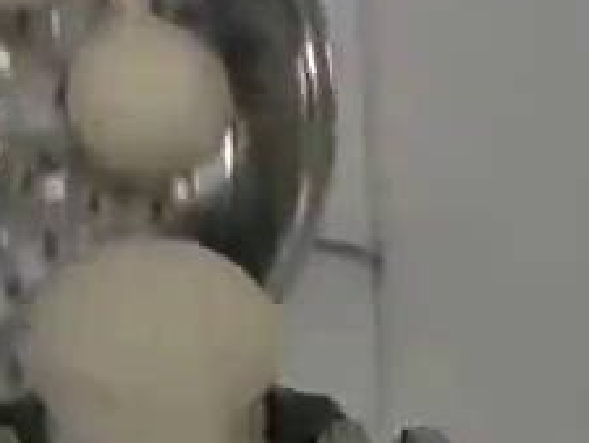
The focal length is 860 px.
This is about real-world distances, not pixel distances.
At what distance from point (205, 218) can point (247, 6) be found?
0.09 metres

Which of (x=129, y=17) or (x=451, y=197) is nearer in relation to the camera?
(x=129, y=17)

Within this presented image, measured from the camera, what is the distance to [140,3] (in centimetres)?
39.4

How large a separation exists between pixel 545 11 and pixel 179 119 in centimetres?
31.4

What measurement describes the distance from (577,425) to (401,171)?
0.719 feet

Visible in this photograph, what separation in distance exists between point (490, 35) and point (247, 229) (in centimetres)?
32.1

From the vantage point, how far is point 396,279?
62.8 centimetres

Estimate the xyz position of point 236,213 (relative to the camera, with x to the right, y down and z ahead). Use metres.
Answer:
(-0.026, -0.003, 0.365)

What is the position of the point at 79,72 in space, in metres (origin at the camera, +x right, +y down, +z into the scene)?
(-0.092, -0.064, 0.355)

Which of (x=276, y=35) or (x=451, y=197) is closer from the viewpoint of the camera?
(x=276, y=35)

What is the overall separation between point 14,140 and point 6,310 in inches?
2.89

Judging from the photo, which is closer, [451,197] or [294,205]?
[294,205]

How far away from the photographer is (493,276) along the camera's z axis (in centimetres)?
56.6

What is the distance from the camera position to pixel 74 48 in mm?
373

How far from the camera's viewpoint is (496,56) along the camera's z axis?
23.66 inches

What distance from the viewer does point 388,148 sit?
2.172 ft

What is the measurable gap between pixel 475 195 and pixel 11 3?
345 mm

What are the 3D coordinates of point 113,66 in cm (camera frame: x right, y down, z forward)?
(-7.5, -6.4, 34.8)

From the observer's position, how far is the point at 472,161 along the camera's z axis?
60.0 cm

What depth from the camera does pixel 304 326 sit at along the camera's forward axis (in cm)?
59.2

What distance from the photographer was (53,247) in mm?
352
